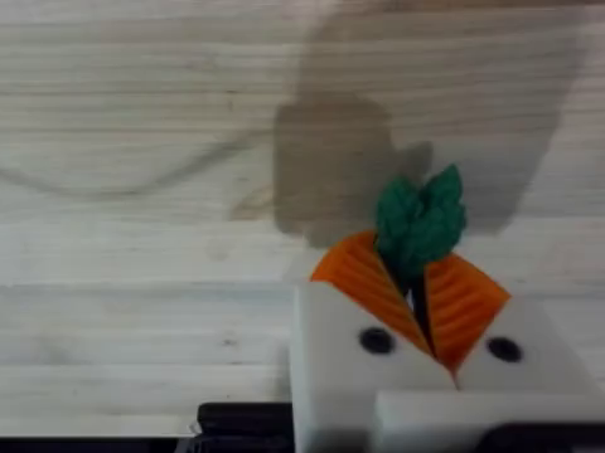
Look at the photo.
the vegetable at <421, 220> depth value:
17 cm
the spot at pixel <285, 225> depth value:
22 cm
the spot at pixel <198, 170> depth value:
19 cm
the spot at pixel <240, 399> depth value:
35 cm
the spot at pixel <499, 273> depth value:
25 cm
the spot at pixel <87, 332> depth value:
29 cm
